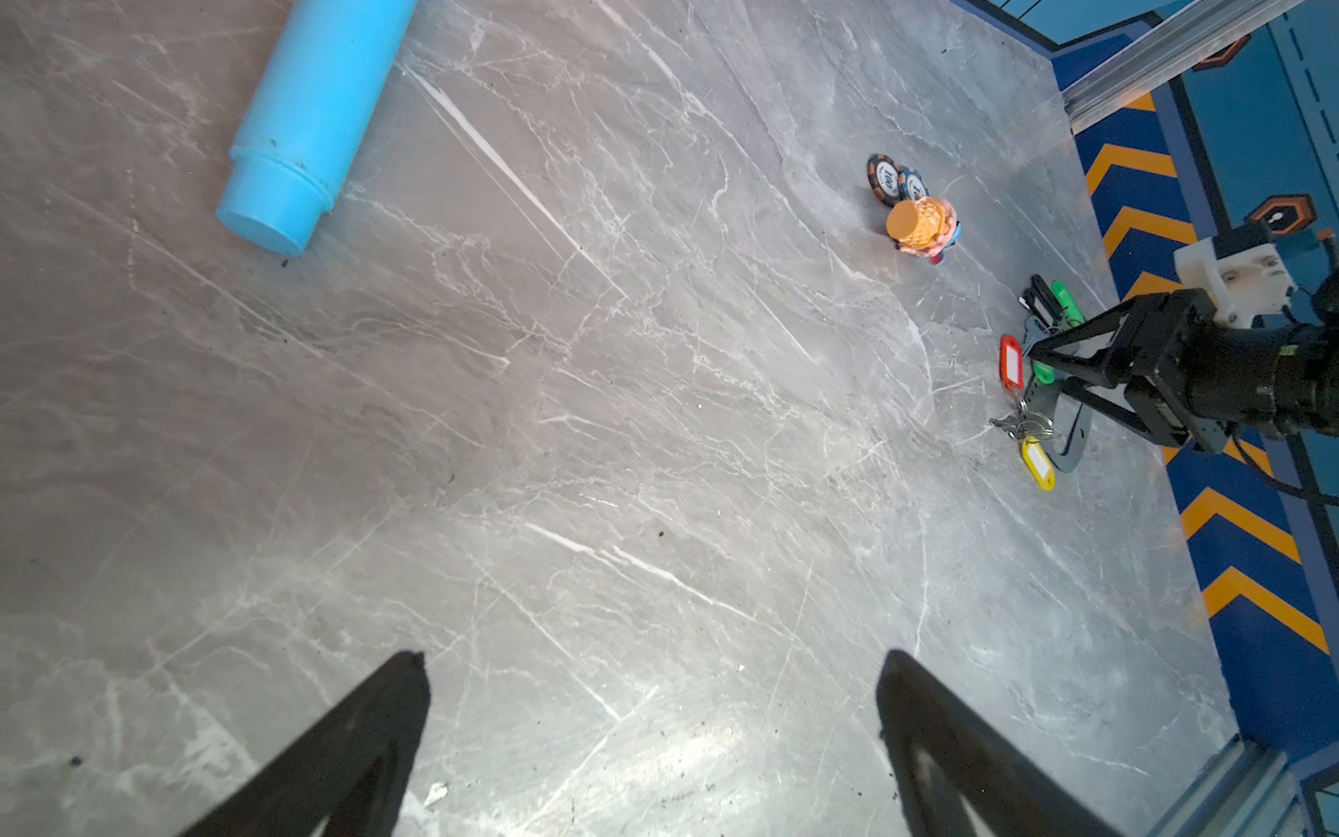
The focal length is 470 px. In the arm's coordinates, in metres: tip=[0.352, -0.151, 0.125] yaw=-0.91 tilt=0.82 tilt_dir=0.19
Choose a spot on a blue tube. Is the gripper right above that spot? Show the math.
Blue tube: at (295, 146)
Where the gripper would land: (526, 610)
Offset right in the image ≈ -0.093 m
Offset up in the image ≈ 0.146 m
Image right, in the arm's axes = (cos(yaw), sin(yaw)) = (cos(-0.91), sin(-0.91)) = (0.614, -0.790)
Image up, in the arm's axes = (-sin(yaw), cos(yaw)) = (0.790, 0.614)
Move = offset right × image right + offset up × image up = -0.093 × (0.614, -0.790) + 0.146 × (0.790, 0.614) = (0.058, 0.163) m
New position = tip + move = (0.352, -0.151) + (0.058, 0.163) = (0.410, 0.012) m
Distance to move = √(0.058² + 0.163²) = 0.173 m
Lined up (within 0.02 m)? 0.173 ≥ 0.02, so no
